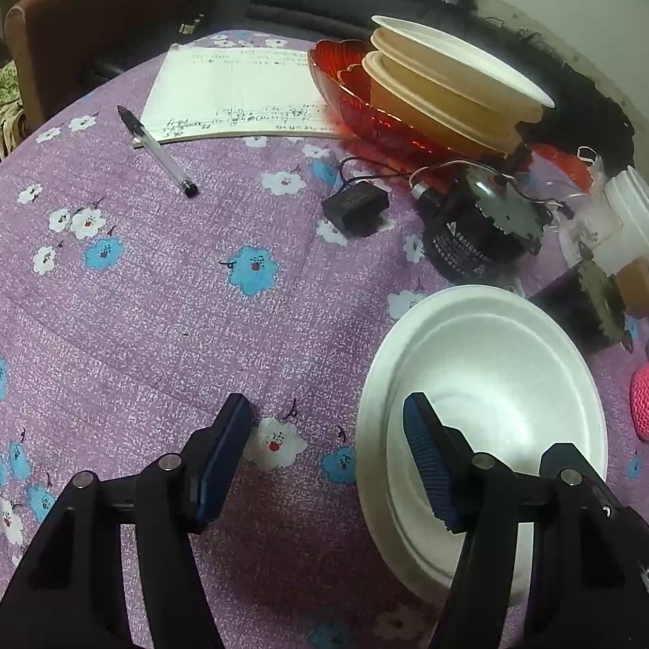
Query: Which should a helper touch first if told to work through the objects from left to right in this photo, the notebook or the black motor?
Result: the notebook
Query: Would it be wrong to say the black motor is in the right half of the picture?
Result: no
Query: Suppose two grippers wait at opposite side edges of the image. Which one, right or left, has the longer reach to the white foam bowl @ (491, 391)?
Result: left
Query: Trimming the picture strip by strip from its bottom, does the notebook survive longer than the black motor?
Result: yes
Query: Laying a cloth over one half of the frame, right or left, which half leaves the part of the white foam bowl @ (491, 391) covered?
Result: right
